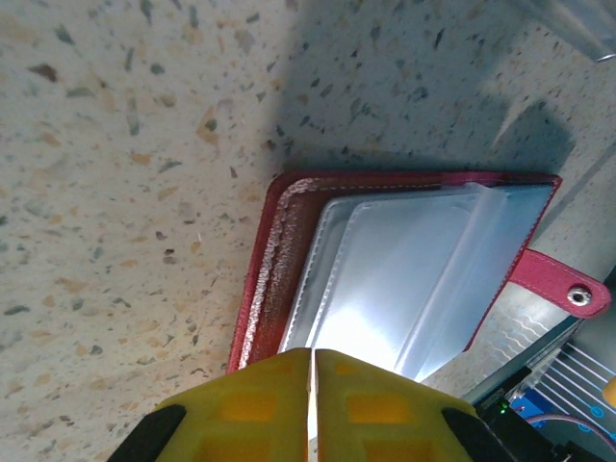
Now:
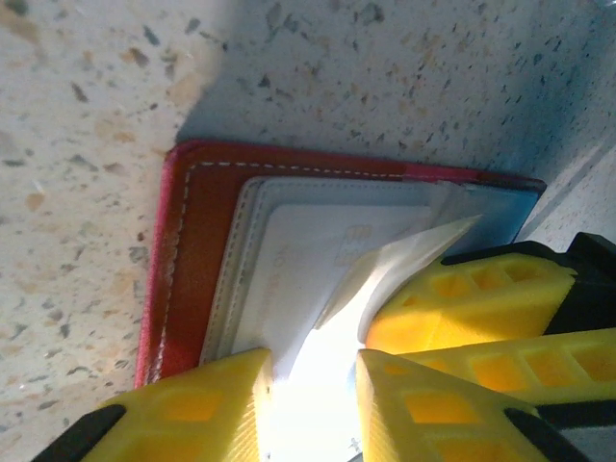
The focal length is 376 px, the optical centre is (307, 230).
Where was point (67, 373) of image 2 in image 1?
[190, 373]
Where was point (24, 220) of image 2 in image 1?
[187, 260]
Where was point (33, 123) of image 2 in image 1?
[204, 195]
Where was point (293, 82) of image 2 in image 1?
[363, 148]
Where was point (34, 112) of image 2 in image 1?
[206, 188]
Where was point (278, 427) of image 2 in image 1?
hidden
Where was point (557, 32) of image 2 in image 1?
[558, 83]
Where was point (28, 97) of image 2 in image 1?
[205, 179]
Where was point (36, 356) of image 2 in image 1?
[174, 359]
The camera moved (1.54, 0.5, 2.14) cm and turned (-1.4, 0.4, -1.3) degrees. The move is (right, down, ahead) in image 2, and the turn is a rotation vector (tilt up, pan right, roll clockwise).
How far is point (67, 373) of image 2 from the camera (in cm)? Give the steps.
Match in image 1: (190, 373)
Lens distortion: small
Without the rotation = (190, 373) rotated by (1.4, -0.4, 1.3) degrees = (185, 360)
Parallax in x = 185 - 67 = 118 px
Pixels from centre = 185 - 307 = -122 px
Depth = (focal length * move right - pixels from centre * move ahead) / parallax = (376 * 1.54 - (-122) * 2.14) / 118 = (579.04 - (-261.08)) / 118 = 840.12 / 118 = 7.1 cm
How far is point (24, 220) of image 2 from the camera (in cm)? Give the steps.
Match in image 1: (187, 260)
Lens distortion: small
Without the rotation = (187, 260) rotated by (1.4, -0.4, 1.3) degrees = (184, 248)
Parallax in x = 184 - 24 = 160 px
Pixels from centre = 184 - 307 = -123 px
Depth = (focal length * move right - pixels from centre * move ahead) / parallax = (376 * 1.54 - (-123) * 2.14) / 160 = (579.04 - (-263.22)) / 160 = 842.26 / 160 = 5.3 cm
